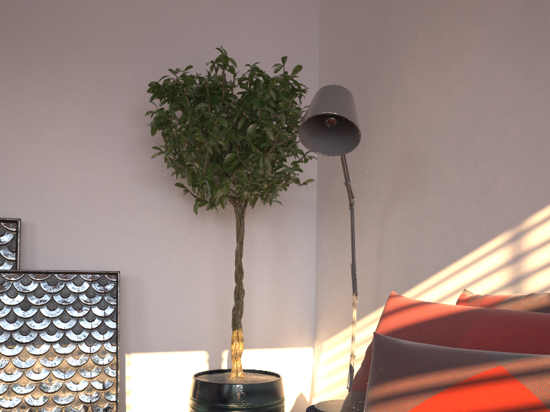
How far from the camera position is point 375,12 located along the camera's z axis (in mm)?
2930

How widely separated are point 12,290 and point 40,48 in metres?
1.13

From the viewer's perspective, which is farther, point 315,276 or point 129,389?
point 315,276

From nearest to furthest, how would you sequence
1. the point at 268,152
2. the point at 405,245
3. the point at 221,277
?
the point at 405,245
the point at 268,152
the point at 221,277

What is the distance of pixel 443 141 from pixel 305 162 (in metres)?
0.70

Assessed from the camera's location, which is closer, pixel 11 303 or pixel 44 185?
pixel 11 303

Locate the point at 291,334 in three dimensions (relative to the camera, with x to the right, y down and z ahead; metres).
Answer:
(0.09, 0.69, 3.27)

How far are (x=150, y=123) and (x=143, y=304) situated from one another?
0.88 metres

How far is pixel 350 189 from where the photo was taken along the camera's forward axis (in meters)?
2.37

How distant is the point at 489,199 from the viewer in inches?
83.4

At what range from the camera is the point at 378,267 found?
9.04 feet

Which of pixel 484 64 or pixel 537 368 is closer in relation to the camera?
pixel 537 368

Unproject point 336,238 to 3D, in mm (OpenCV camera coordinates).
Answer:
(314, 165, 3154)

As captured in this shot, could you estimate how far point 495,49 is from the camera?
84.6 inches

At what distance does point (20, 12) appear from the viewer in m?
2.93

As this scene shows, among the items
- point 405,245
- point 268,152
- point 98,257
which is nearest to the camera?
point 405,245

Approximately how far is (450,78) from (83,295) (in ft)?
5.88

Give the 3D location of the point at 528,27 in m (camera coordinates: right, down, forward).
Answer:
(0.80, -0.56, 2.01)

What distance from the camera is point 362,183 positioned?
294 centimetres

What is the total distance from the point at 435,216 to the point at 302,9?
162 cm

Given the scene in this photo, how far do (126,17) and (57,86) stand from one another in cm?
49

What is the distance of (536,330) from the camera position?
126 cm

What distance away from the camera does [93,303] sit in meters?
2.75
